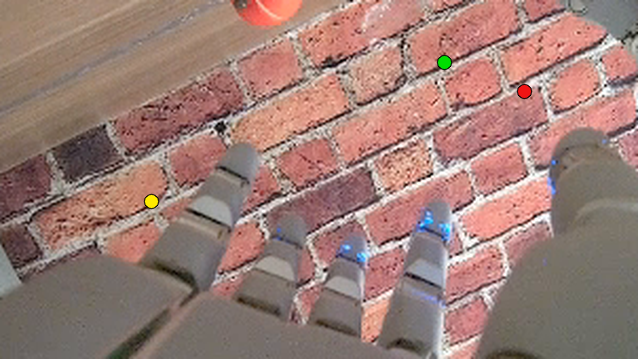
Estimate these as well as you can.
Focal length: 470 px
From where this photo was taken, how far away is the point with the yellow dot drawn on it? about 29.3 inches
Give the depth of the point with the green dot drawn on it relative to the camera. about 28.1 inches
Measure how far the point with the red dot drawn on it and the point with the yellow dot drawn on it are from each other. about 23.6 inches
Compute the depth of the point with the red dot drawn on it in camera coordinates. about 28.4 inches
